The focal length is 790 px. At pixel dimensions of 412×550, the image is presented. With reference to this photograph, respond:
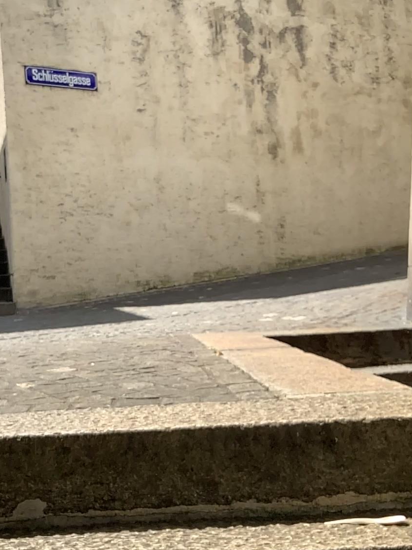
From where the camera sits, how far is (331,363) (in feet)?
7.50

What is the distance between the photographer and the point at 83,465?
1579 millimetres

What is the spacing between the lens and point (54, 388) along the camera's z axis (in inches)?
85.5

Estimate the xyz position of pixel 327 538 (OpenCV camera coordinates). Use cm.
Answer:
(22, 48, 143)

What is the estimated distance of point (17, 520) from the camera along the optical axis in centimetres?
157

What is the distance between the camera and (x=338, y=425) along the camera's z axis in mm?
1626

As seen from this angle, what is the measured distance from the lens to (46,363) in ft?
8.63

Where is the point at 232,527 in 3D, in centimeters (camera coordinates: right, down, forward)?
(5, 49, 151)

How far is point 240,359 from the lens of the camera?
8.11ft

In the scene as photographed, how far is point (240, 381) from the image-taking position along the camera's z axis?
215 cm

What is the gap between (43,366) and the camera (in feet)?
8.41
